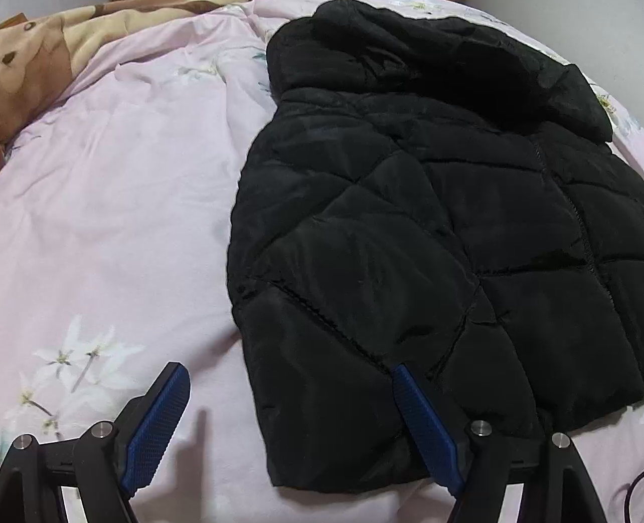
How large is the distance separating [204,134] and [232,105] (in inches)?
1.94

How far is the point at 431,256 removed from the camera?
5.50 inches

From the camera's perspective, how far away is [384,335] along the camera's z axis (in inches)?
4.58

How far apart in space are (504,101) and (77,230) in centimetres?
41.8

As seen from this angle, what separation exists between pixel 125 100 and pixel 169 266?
0.346 m

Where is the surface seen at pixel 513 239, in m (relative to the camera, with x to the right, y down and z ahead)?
(0.114, -0.014, 0.159)

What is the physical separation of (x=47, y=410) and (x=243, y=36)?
606 millimetres

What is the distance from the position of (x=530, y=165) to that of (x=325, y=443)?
23.6 centimetres

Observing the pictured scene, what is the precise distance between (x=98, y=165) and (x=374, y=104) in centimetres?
28.8

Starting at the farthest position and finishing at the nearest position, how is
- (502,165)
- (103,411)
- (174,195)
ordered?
(174,195) → (502,165) → (103,411)

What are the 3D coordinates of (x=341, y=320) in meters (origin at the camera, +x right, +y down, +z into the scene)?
(0.008, 0.023, 0.118)

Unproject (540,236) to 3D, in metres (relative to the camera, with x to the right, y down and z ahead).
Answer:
(0.139, -0.018, 0.160)

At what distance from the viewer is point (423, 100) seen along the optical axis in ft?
0.849

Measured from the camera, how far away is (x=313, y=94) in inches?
10.13

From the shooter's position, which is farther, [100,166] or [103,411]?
[100,166]

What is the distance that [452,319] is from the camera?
0.401 ft

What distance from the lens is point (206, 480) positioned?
10.5 cm

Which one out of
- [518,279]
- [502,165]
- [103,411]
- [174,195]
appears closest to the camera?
[103,411]

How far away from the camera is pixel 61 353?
0.134 m

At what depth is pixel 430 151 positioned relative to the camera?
0.197m

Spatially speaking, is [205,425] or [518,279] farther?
[518,279]

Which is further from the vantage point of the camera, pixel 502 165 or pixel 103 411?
pixel 502 165

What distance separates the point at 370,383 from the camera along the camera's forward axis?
0.351 feet
